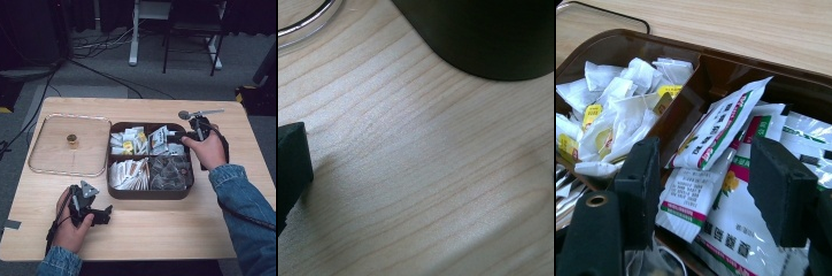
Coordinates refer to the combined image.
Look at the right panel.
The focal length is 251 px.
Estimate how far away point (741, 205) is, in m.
0.142
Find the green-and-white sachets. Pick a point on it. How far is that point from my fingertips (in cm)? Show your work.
Where the fingertips would meet: at (703, 152), depth ~ 11.2 cm
Green-and-white sachets: at (717, 138), depth ~ 15.8 cm
Forward = object depth - fingertip depth = 15.8 - 11.2 = 4.6 cm
Right of the fingertips ~ 1.2 cm
Down from the fingertips ~ -0.6 cm
Total distance = sqrt(forward**2 + right**2 + down**2) = sqrt(4.6**2 + 1.2**2 + (-0.6)**2) = 4.8 cm
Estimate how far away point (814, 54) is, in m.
0.228
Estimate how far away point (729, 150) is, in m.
0.156
